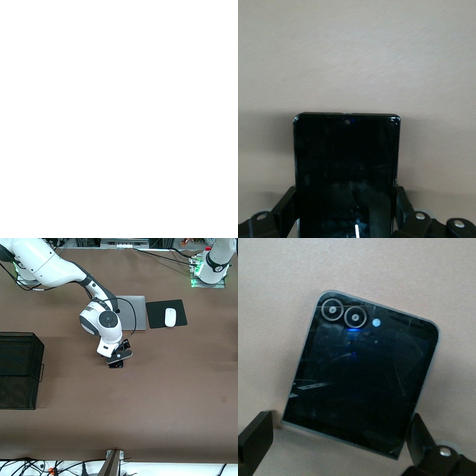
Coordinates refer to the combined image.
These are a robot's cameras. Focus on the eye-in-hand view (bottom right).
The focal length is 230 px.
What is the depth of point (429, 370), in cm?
14.0
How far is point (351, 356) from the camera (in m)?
0.136
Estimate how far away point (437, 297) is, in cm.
14.0
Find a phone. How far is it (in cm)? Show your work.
Location: (363, 369)
Endpoints: (339, 439), (382, 306)
Apparent size = √((382 - 339)² + (439 - 306)²) = 140 px
Actual size ≈ 8.4 cm
Depth = focal length × actual size / apparent size = 230 × 8.4 / 140 = 13.8 cm
